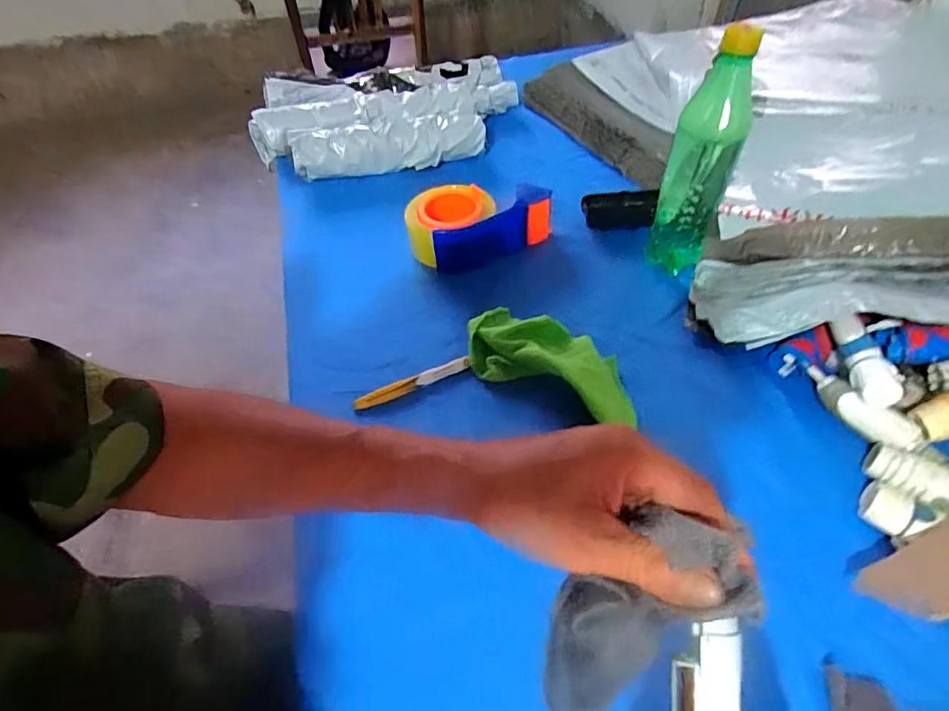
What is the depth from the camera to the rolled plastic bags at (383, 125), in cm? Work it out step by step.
Edges: (248, 130), (518, 104)
True size across the line of sight ≈ 40.1 cm
Size in pixels = √((518 - 248)² + (130 - 104)²) = 271 px
Focal length ≈ 520 px
Distance = focal length · true size / size in pixels = 520 · 40.1 / 271 = 76.9 cm
